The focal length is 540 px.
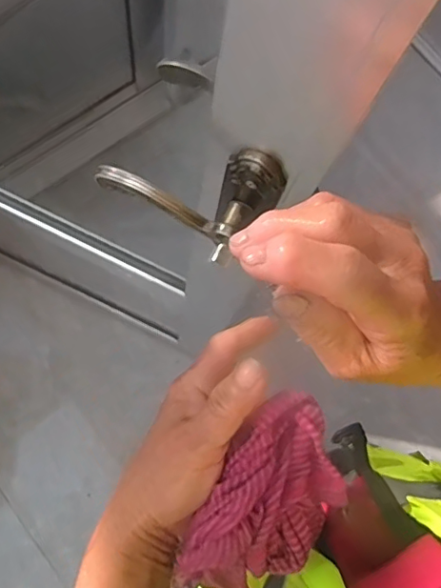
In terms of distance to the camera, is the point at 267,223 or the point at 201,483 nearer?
the point at 267,223

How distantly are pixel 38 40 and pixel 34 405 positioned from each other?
0.867 m

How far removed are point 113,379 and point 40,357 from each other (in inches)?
6.90

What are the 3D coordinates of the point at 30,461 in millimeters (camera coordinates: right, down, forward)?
(-422, 373, 1214)

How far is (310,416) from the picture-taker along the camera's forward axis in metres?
0.282

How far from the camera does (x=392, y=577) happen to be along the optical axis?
0.874ft

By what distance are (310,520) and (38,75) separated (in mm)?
1387

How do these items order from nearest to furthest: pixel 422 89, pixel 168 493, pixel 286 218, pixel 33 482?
pixel 286 218 → pixel 168 493 → pixel 33 482 → pixel 422 89

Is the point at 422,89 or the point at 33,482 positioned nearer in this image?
the point at 33,482

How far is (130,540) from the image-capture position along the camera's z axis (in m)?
0.287

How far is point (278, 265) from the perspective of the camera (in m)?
0.210

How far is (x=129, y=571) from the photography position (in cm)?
28.6

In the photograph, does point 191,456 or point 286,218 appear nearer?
point 286,218

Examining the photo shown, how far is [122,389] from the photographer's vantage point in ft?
4.194

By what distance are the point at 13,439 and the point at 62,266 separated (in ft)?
1.336

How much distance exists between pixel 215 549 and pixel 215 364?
0.327 feet

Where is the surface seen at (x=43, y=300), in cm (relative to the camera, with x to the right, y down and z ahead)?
(-42.7, 1.6, 130.4)

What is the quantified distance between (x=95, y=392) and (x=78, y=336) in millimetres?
134

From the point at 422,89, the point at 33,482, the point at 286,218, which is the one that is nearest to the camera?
the point at 286,218

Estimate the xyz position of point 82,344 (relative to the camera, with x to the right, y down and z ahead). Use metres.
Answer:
(-0.321, 0.117, 1.263)

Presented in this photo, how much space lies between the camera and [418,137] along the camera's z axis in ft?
5.379

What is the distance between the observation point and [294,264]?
209 millimetres

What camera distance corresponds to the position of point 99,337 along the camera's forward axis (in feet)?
4.190
